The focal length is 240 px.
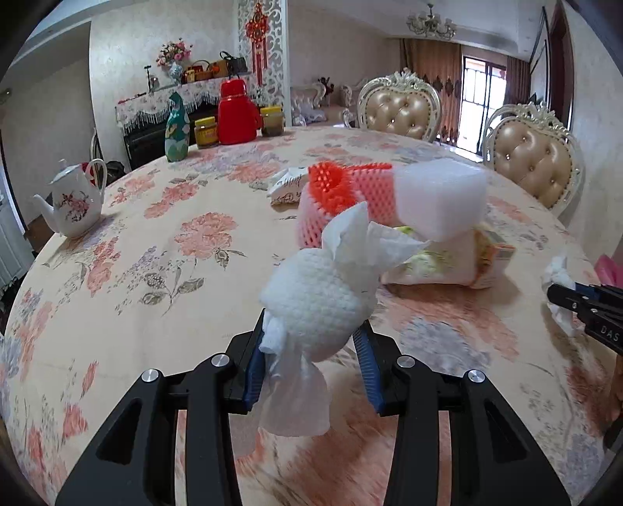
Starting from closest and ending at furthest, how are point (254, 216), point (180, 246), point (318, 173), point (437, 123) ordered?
point (318, 173), point (180, 246), point (254, 216), point (437, 123)

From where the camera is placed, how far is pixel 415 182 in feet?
0.580

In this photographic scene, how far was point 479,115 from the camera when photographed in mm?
3462

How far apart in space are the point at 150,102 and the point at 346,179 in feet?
8.099

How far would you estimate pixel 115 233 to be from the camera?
32.1 centimetres

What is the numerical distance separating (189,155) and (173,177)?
0.223m

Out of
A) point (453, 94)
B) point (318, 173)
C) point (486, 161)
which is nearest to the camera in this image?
point (318, 173)

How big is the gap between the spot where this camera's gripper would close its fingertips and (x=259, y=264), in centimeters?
13.8

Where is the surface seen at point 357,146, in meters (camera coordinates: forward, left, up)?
(0.651, -0.129, 0.329)

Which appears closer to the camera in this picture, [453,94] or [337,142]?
[337,142]

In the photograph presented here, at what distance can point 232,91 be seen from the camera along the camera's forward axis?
637 mm

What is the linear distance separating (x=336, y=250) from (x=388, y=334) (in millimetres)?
117

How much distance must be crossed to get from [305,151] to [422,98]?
967mm

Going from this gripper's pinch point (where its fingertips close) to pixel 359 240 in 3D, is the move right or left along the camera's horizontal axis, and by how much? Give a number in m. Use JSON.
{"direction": "right", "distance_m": 0.019}

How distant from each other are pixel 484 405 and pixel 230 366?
3.31 inches

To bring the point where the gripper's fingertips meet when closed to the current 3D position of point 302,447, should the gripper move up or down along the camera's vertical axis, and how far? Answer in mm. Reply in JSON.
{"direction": "down", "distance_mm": 83}

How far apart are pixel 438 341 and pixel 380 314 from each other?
5.6 cm

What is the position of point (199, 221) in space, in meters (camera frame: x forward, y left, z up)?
(0.331, 0.172, 0.054)

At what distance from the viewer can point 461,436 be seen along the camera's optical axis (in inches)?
1.80

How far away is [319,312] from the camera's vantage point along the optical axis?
0.317 feet

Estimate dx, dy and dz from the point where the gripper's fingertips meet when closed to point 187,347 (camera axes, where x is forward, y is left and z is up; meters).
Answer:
(0.039, 0.105, -0.040)

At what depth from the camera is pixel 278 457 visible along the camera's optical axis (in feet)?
0.357

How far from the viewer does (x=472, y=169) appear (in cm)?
16.9

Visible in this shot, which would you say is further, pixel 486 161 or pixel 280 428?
pixel 486 161

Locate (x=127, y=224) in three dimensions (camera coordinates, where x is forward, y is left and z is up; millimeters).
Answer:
(344, 346, 62)

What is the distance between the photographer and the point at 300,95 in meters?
2.877

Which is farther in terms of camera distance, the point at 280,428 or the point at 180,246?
the point at 180,246
